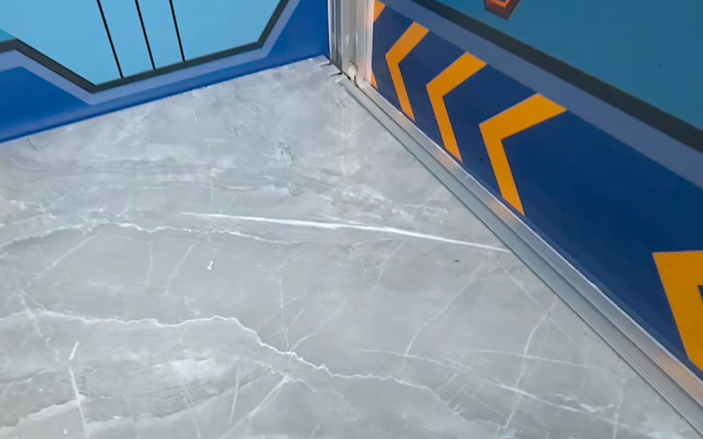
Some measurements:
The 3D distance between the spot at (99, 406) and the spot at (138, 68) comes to 15 inches.
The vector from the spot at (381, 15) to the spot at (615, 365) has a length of 16 inches.
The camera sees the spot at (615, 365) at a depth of 10 inches.
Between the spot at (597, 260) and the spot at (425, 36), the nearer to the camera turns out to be the spot at (597, 260).
